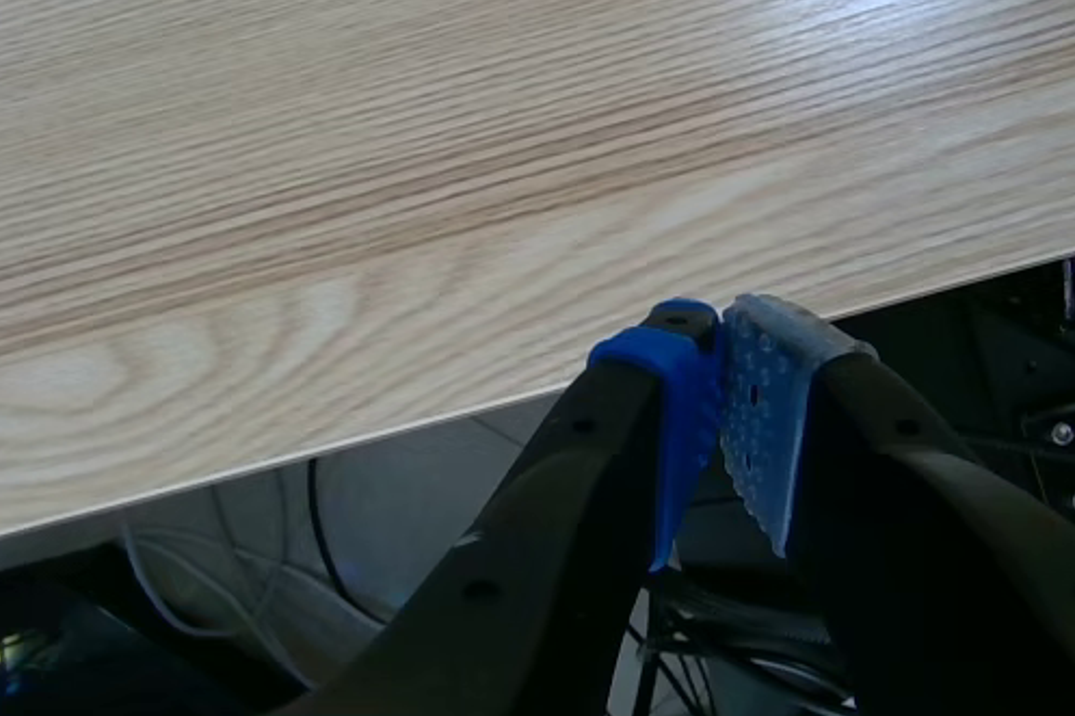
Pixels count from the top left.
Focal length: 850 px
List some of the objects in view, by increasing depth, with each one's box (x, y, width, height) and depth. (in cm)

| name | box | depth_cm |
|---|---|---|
| black cable | [658, 640, 192, 63] | 36.0 |
| black cable | [649, 569, 179, 76] | 38.0 |

